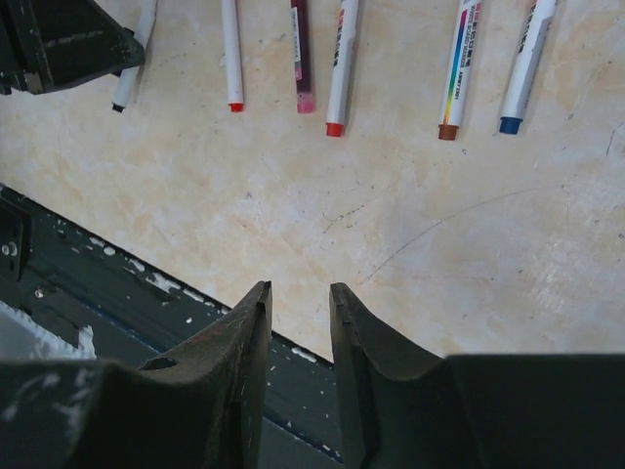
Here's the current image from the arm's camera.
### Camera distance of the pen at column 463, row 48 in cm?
19.0

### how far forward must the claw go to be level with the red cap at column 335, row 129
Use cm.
11.1

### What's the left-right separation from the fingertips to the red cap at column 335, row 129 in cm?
1.8 to the right

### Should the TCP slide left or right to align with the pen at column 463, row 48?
right

